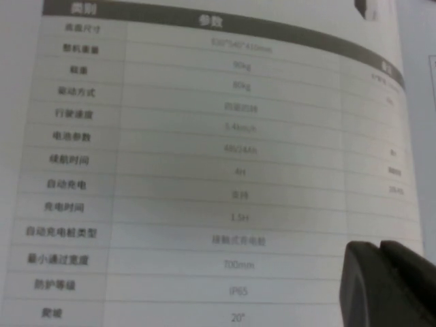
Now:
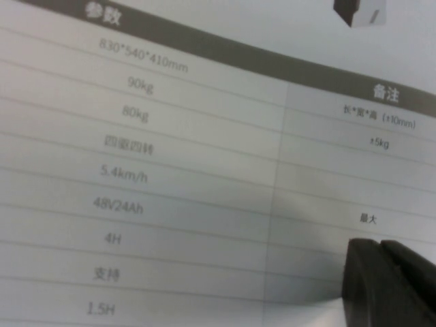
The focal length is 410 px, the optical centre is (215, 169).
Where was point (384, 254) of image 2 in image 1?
on the gripper
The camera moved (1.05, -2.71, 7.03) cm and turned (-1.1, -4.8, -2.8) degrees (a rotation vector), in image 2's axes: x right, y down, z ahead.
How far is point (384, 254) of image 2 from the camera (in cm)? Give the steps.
Same point in image 1: it moves with the camera, so can't triangulate
Depth ≈ 10.1 cm
